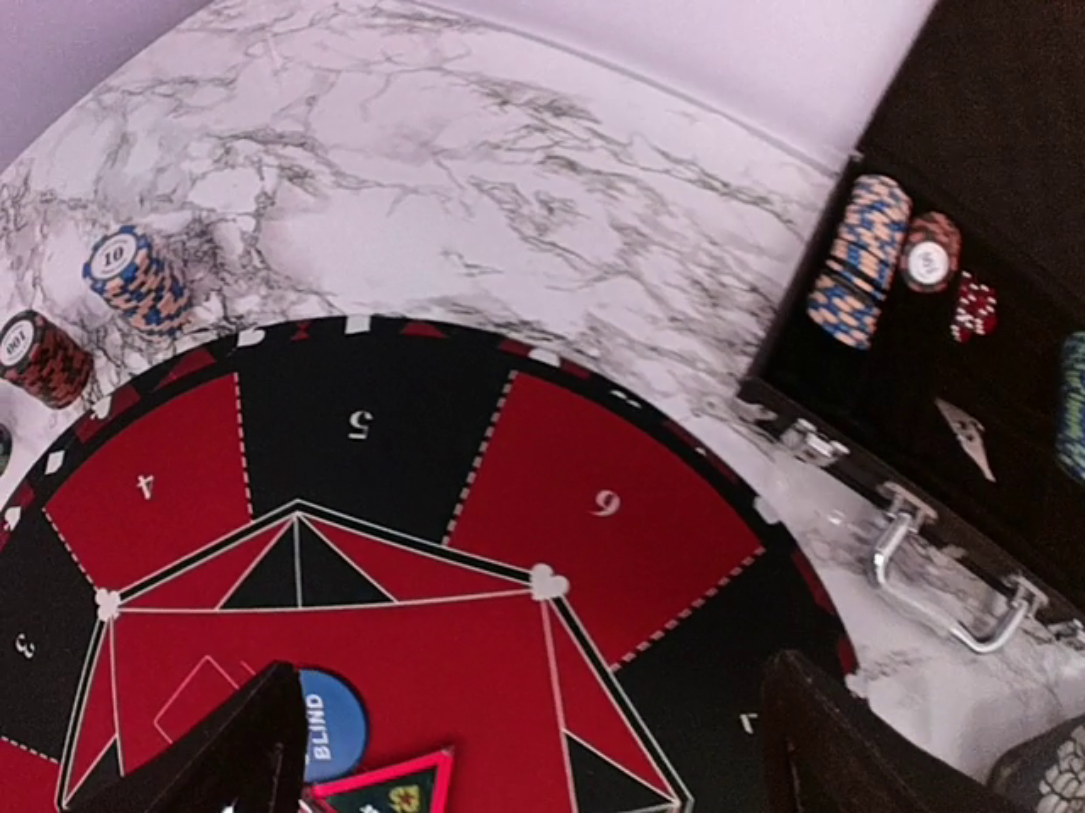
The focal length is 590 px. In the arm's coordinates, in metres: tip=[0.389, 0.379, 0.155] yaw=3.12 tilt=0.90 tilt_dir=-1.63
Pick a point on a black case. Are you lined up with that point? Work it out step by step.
Black case: at (977, 126)
Spot straight below the gripper: (515, 678)
Error right in the image ~ 0.266 m
Error up in the image ~ 0.258 m
Image right, in the arm's axes = (cos(yaw), sin(yaw)) = (cos(3.12), sin(3.12)) = (-1.000, 0.022)
Image up, in the arm's axes = (-sin(yaw), cos(yaw)) = (-0.022, -1.000)
Move = error right * image right + error up * image up = 0.266 * (-1.000, 0.022) + 0.258 * (-0.022, -1.000) = (-0.272, -0.252) m
Target = tip + move = (0.389, 0.379) + (-0.272, -0.252) = (0.117, 0.127) m
Length of the move = sqrt((-0.272)**2 + (-0.252)**2) = 0.371 m
Lined up (within 0.02 m)? 0.371 >= 0.02, so no
